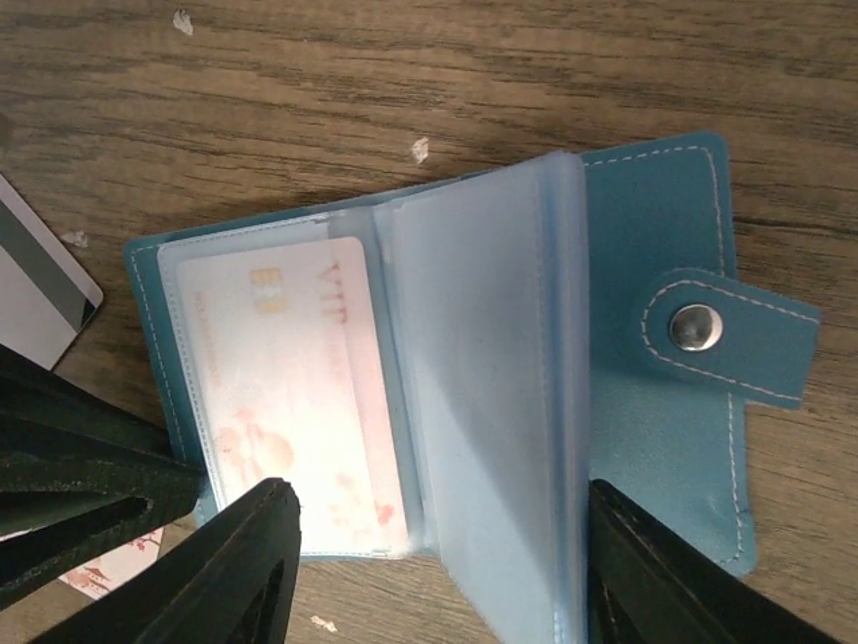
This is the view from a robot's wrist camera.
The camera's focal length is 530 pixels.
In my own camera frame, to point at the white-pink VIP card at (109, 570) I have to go down.
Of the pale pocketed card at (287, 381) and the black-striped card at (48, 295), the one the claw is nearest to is the pale pocketed card.
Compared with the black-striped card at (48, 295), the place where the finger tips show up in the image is lower.
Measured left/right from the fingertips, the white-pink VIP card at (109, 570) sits 12.0 cm left.
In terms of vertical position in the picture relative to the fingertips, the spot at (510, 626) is further down.
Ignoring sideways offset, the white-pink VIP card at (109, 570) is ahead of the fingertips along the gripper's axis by 6.1 cm.
